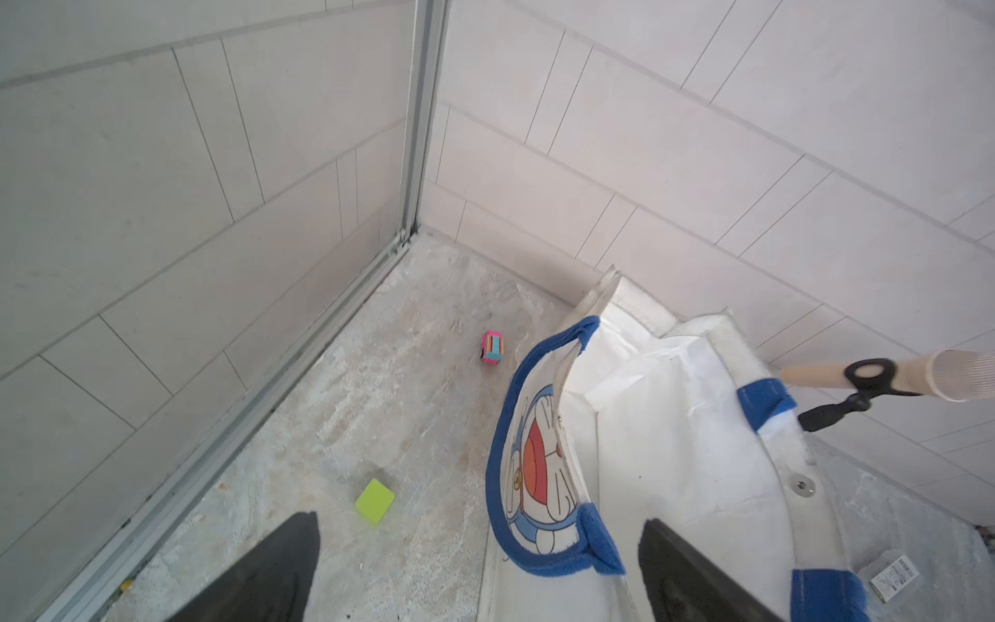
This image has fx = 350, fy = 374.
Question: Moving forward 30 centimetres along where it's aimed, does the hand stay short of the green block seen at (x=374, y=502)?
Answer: No

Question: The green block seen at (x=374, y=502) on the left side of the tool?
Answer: Yes

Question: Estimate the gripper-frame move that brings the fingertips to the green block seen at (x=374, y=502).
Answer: Left: 11.1 centimetres, down: 21.9 centimetres and forward: 17.2 centimetres

